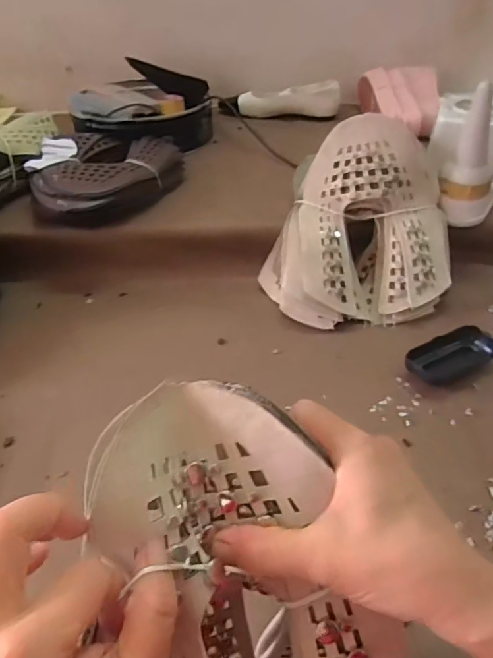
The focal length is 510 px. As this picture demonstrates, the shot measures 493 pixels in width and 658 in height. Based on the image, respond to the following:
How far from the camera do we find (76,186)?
686 mm

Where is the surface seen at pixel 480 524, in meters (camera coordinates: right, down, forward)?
(0.208, 0.174, 0.457)

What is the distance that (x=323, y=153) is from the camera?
2.207 ft

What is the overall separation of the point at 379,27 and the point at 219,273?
0.80 meters

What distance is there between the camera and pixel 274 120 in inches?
40.43

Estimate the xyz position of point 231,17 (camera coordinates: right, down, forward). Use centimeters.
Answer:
(-3.3, -70.2, 116.1)

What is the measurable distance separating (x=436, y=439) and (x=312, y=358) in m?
0.17

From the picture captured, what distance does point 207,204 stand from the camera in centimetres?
77.5

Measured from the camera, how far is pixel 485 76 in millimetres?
1100

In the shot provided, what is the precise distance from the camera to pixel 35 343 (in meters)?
0.66

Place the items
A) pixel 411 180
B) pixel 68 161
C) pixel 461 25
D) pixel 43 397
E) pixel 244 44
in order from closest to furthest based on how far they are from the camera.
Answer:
pixel 43 397 < pixel 411 180 < pixel 68 161 < pixel 461 25 < pixel 244 44

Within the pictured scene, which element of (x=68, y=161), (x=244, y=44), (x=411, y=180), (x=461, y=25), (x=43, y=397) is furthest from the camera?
(x=244, y=44)

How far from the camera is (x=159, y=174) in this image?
0.77m

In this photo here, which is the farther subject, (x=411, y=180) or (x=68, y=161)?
(x=68, y=161)

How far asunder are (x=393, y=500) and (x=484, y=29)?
1.14 m

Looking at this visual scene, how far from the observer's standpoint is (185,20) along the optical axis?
3.741ft

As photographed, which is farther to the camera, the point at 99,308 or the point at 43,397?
the point at 99,308

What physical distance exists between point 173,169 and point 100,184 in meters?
0.14

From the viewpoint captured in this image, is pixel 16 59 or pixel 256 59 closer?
pixel 16 59

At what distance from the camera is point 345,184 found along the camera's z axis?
0.66 m

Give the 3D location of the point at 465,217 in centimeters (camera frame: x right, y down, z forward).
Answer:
(29.7, -15.0, 69.7)

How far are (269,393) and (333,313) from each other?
5.20 inches

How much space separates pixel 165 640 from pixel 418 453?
0.37m
